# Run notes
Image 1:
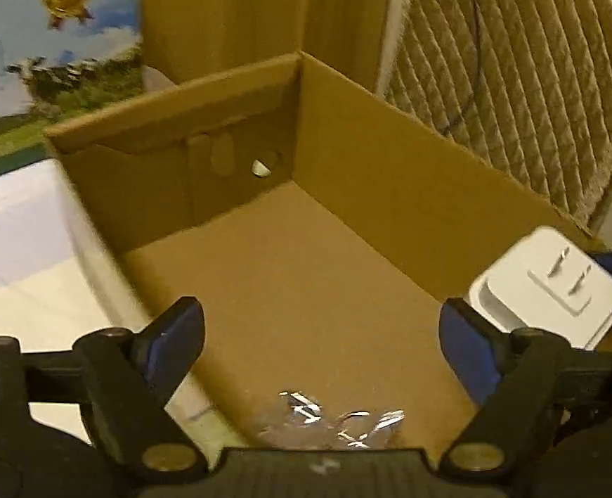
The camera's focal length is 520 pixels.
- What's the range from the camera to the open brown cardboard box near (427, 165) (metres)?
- Around 0.341m.
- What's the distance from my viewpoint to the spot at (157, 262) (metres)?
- The spot at (157, 262) sits about 0.399m away.
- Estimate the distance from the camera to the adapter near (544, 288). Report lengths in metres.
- It's 0.215m away.
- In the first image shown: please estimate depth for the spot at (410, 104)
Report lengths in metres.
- Estimated at 0.825m.
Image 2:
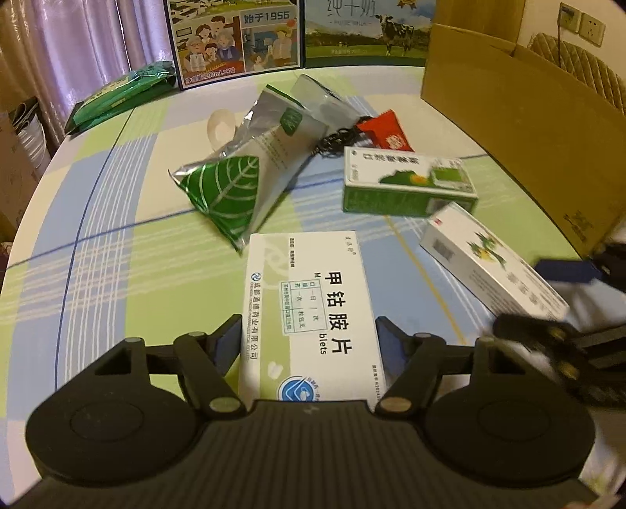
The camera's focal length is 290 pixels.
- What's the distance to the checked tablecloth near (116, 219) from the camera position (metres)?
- 0.237m.
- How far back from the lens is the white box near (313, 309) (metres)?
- Roughly 0.142m from the viewpoint.
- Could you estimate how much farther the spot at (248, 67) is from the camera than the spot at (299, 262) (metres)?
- 0.265m.
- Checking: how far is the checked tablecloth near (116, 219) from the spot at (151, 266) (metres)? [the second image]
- It comes to 0.081m.
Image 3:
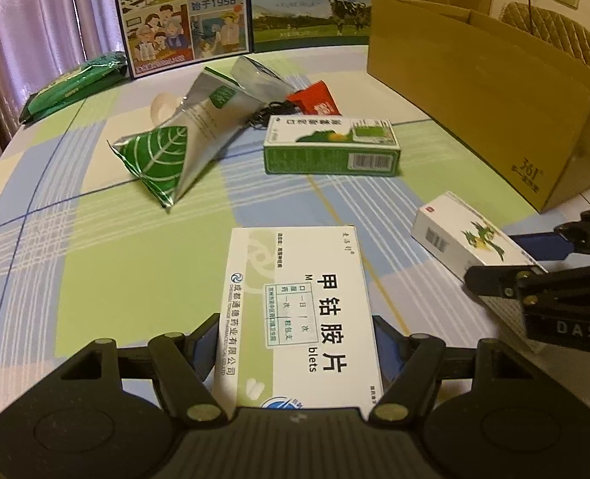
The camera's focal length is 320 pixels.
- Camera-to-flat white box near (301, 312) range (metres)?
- Roughly 0.140m.
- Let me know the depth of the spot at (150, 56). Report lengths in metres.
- Looks like 0.445m.
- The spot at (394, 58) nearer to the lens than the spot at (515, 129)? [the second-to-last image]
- no
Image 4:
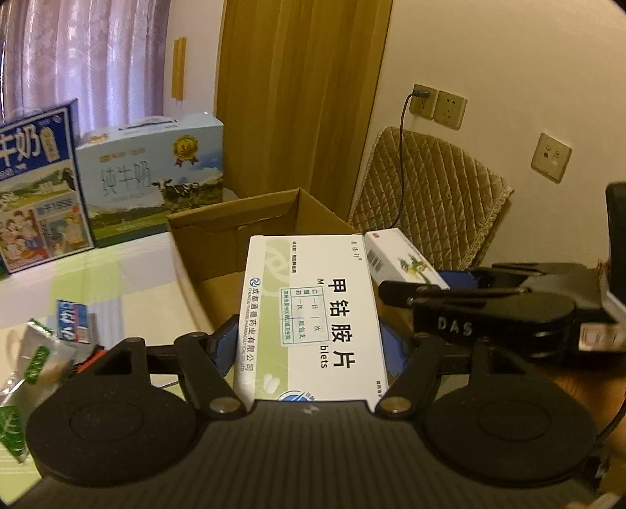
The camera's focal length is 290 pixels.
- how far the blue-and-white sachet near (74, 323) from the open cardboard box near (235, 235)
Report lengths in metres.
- It's about 0.270m.
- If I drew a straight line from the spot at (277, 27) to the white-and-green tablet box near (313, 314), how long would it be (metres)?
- Somewhere around 0.671m.
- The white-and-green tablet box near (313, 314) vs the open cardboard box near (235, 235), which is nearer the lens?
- The white-and-green tablet box is nearer the lens.
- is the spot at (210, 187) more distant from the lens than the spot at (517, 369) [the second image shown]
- yes
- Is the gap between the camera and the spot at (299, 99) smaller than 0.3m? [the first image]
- no
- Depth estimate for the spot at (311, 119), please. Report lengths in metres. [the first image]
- 0.418m, roughly.
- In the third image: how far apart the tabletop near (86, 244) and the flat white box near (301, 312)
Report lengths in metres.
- The distance is about 0.194m.
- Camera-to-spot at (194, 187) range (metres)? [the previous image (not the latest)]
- Approximately 0.264m.
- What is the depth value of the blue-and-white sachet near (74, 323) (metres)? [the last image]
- I'd estimate 0.281m.
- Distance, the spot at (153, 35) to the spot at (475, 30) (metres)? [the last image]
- ~1.235m
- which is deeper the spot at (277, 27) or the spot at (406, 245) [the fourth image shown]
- The spot at (277, 27), I'd say.
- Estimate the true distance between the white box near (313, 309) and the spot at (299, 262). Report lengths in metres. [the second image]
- Straight line: 0.030m.
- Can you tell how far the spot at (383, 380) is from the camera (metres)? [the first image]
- Roughly 0.348m from the viewpoint.
